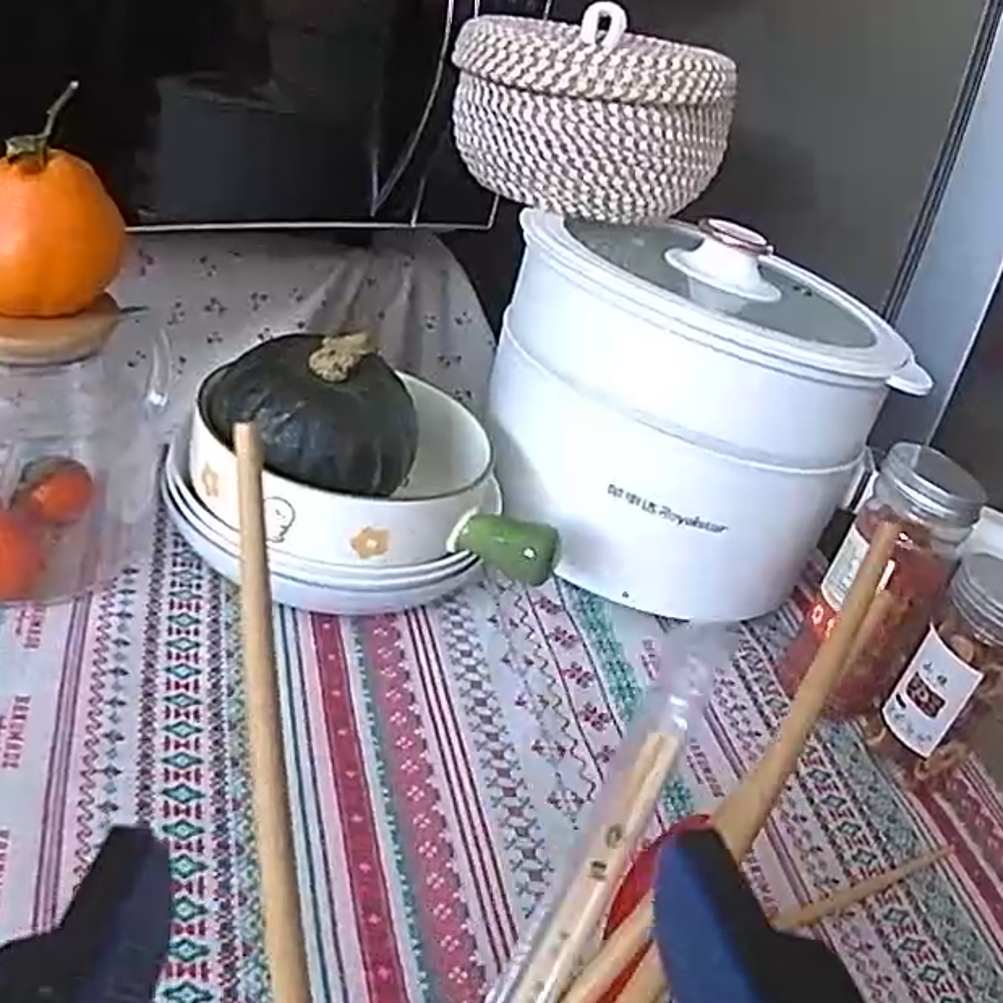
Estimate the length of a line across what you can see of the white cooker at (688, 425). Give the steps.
Real size: about 20.7 cm
Endpoints: (510, 306), (826, 518)
Size in the image = sqrt((826 - 510)^2 + (518 - 306)^2) = 381 px
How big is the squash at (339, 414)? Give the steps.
Real size: about 10.4 cm
Endpoints: (201, 414), (417, 414)
Size in the image = 417 - 201 = 216 px
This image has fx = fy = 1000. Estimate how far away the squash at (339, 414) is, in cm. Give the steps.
Distance from the camera = focal length * real size / size in the image = 1000 * 10.4 / 216 = 48.1 cm
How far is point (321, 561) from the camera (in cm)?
45.2
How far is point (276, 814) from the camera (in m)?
0.177
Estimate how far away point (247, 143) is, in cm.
55.8
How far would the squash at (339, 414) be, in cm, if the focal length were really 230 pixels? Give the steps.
Distance from the camera = focal length * real size / size in the image = 230 * 10.4 / 216 = 11.1 cm
